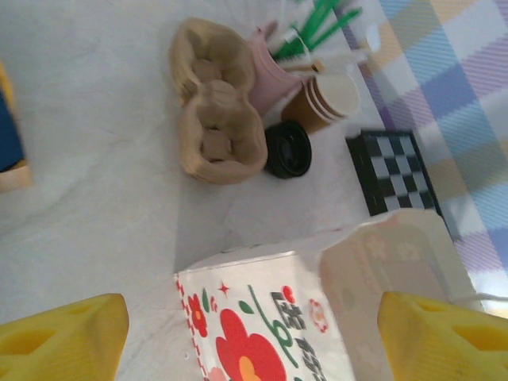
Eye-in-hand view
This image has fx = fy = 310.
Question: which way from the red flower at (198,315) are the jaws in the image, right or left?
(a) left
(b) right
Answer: b

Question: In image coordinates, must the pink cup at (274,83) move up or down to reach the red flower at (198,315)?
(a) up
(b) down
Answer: b

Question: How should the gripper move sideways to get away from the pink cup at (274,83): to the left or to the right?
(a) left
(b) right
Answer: a

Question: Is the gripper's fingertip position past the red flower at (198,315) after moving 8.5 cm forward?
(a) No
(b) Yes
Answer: a

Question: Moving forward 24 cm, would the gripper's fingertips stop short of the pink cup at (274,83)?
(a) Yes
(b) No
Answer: a

